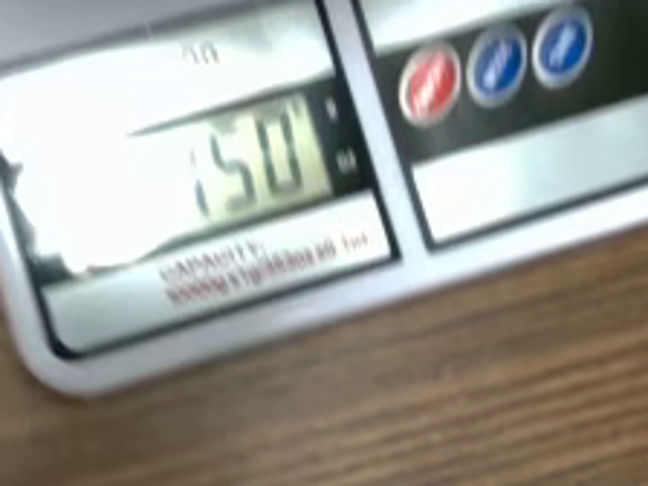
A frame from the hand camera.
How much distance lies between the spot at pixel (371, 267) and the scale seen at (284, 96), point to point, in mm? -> 37 millimetres
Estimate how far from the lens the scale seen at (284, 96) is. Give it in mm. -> 180 millimetres
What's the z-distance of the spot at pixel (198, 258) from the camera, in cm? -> 17.5 centimetres
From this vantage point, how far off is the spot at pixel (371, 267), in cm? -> 18.2 centimetres
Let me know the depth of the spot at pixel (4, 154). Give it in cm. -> 16.9 centimetres
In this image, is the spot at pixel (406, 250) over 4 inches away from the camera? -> Yep
